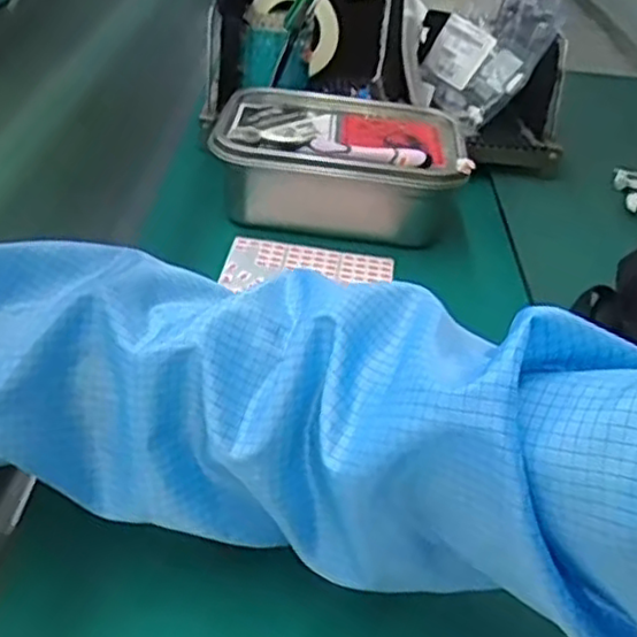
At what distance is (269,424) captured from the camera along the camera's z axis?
0.347 m

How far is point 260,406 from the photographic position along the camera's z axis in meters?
0.352

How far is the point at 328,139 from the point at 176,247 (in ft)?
0.612

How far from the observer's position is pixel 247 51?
2.739 feet

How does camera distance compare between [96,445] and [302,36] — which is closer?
[96,445]

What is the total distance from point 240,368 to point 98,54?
1.160 m

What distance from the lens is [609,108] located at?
1.046 m

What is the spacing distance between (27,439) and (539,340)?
0.236 meters

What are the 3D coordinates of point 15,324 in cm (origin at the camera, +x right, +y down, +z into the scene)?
(-15.3, 0.3, 39.0)

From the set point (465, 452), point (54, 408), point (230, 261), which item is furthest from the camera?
point (230, 261)

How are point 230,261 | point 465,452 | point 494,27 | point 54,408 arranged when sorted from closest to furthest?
1. point 465,452
2. point 54,408
3. point 230,261
4. point 494,27

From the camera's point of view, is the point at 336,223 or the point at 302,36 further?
the point at 302,36

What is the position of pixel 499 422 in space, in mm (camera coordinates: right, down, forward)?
(64, 37, 277)

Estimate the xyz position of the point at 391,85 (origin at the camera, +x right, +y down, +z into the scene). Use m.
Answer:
(0.094, -0.300, 0.986)

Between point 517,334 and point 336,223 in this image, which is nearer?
point 517,334

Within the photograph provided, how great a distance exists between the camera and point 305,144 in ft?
2.293

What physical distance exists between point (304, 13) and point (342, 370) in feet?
2.031

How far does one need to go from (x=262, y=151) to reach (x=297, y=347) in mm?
380

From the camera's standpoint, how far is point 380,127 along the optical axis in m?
0.764

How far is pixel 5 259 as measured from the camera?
0.405 metres

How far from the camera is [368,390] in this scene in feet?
1.106

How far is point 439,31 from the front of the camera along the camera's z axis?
0.883 m

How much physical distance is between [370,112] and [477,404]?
22.65 inches
